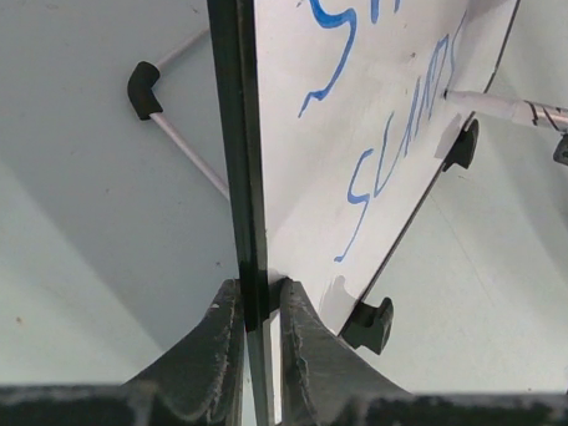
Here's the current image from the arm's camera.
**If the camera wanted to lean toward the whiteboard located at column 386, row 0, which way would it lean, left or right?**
right

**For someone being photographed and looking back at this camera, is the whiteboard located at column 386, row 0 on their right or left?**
left

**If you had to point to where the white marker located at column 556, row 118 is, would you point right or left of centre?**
right

